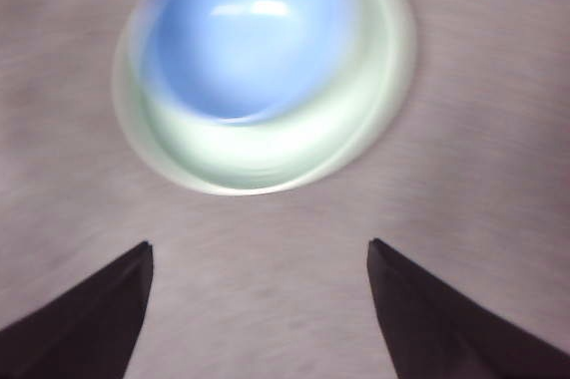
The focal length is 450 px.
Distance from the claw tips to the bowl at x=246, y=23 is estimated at 25.2 centimetres.
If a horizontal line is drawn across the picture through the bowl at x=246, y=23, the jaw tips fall below it.
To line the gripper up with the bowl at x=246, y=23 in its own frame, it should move 1.0 centimetres left and 3.6 centimetres up.
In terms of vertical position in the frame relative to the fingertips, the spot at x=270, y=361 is further down.
